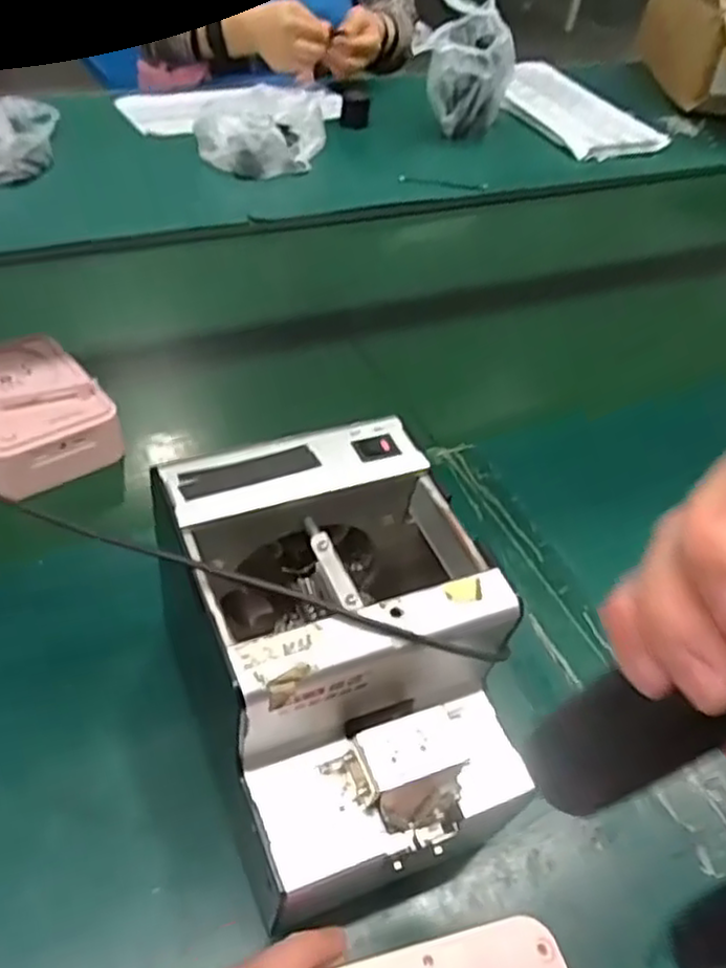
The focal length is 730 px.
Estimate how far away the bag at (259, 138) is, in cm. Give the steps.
Edges: (193, 130), (326, 130)
Actual size ≈ 16.8 cm
Apparent size = 326 − 193 = 133 px
Depth = focal length × actual size ÷ apparent size = 730 × 16.8 ÷ 133 = 92.2 cm
